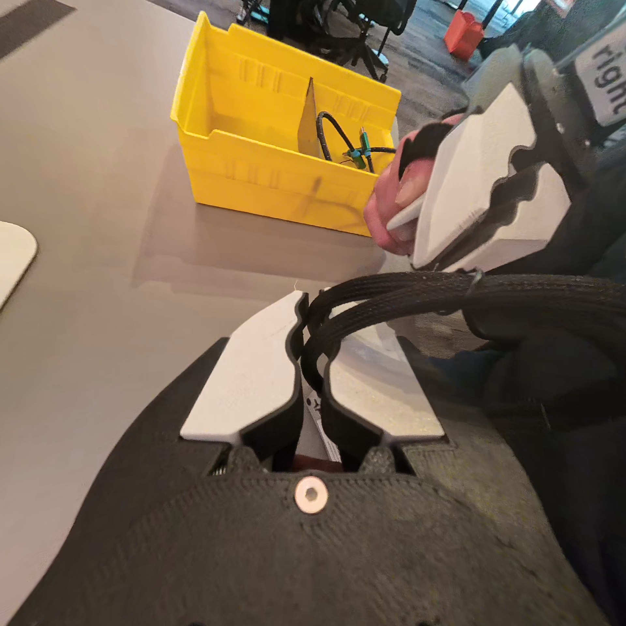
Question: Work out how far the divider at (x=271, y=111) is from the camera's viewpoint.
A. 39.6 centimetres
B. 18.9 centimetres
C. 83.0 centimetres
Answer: A

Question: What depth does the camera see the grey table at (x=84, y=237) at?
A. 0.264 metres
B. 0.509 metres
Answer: A

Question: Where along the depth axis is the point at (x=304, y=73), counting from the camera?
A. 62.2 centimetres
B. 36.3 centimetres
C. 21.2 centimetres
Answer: B

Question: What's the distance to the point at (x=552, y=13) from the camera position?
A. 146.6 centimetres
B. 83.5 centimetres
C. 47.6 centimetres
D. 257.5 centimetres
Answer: D

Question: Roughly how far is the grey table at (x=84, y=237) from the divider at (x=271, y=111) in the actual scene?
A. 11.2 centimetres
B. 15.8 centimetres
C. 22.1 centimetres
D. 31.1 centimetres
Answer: D

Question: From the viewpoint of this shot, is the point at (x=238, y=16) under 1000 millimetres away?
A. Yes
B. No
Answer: B

